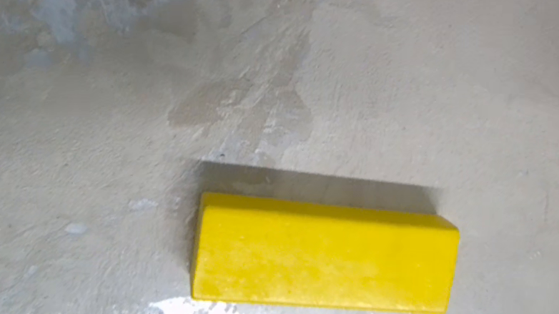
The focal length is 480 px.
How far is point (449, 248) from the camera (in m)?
0.168
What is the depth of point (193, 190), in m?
0.166
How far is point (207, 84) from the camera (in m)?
0.163
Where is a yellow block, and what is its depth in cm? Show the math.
Position in the image: (323, 254)
Endpoints: (194, 246), (454, 269)
Apparent span = sqrt((454 - 194)^2 + (269 - 246)^2) = 261 px
Real span: about 9.1 cm
Distance = focal length * real span / apparent span = 480 * 9.1 / 261 = 16.7 cm
